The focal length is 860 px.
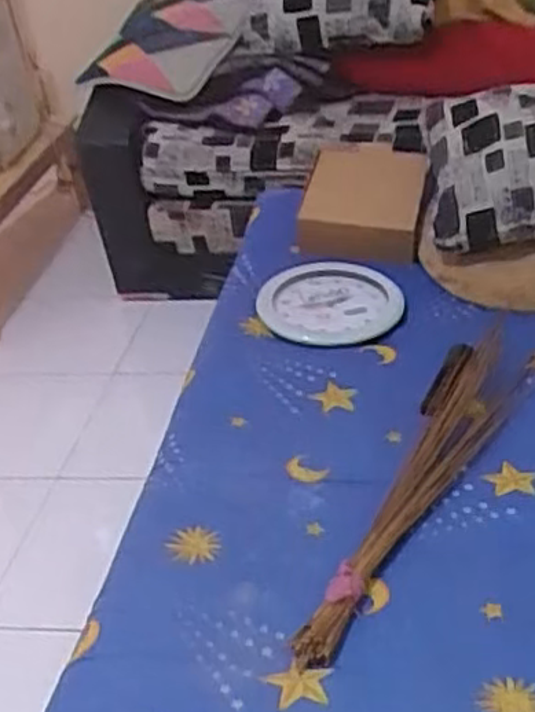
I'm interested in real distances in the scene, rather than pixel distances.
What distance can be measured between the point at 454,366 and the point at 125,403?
2.852ft

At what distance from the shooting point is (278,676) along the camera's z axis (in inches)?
38.16

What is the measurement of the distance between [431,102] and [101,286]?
3.009ft

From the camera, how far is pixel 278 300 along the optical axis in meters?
1.654

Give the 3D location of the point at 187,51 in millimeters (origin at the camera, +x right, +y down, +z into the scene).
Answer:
(-169, -655, 1940)

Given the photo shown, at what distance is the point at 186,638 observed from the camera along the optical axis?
1036 mm

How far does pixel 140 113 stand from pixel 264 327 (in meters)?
0.665

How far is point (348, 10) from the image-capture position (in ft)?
5.944

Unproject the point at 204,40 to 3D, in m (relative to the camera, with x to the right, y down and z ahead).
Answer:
(-0.135, -0.689, 1.969)

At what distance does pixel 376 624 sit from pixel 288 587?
129mm

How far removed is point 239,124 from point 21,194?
0.934 metres

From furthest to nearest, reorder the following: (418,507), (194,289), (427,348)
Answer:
(194,289) → (427,348) → (418,507)

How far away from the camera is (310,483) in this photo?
1297 millimetres

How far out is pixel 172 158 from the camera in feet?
6.646

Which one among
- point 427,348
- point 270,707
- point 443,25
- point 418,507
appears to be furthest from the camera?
point 443,25

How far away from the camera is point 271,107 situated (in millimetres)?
1963

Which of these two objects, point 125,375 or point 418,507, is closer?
point 418,507

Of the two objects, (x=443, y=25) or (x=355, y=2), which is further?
(x=443, y=25)

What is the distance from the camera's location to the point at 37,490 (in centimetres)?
181.6

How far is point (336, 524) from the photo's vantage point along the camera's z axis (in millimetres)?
1202

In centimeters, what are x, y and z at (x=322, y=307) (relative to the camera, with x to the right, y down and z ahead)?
(10.6, -9.2, 165.1)

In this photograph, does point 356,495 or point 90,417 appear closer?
point 356,495

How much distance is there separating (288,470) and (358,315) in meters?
0.432
